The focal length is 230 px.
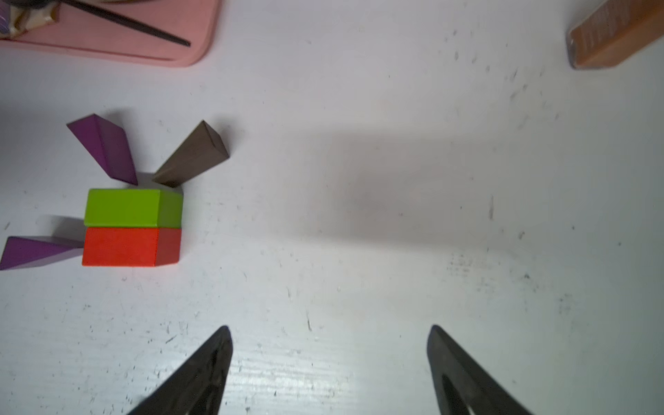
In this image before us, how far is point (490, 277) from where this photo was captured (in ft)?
0.681

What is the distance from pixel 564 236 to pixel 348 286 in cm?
20.2

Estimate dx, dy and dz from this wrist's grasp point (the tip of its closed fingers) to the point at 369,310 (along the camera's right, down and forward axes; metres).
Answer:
(0.034, 0.035, 0.110)

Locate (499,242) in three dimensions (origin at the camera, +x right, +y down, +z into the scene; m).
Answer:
(0.154, 0.032, 0.212)

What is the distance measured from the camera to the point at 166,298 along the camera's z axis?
0.208 metres

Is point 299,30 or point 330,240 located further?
point 299,30

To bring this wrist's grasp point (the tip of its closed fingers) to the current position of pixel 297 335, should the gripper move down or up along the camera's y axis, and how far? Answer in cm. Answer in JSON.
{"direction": "down", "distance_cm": 5.5}

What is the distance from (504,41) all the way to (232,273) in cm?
34.4

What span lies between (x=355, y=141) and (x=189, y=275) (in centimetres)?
19.2

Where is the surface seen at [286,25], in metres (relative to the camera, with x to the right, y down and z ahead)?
(-0.046, -0.176, 0.244)

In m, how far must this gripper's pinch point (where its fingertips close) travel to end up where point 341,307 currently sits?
0.116

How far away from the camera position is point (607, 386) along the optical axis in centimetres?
19.5

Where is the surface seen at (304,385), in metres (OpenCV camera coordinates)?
(-0.022, 0.143, 0.197)

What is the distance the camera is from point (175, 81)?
0.777ft

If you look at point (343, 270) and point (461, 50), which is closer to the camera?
point (343, 270)

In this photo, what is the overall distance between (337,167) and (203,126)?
0.121 meters

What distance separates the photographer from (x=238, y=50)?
241 mm

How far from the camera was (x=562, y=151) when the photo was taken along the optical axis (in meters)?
0.223

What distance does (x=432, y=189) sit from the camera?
219 millimetres

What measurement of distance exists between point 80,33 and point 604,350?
572 millimetres

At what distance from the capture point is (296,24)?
244 millimetres

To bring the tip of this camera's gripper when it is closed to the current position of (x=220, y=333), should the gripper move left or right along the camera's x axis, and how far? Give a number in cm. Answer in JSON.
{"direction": "left", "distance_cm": 4.2}

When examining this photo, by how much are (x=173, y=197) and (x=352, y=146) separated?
168mm

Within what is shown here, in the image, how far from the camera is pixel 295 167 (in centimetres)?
22.3

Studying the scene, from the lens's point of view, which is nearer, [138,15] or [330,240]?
[330,240]
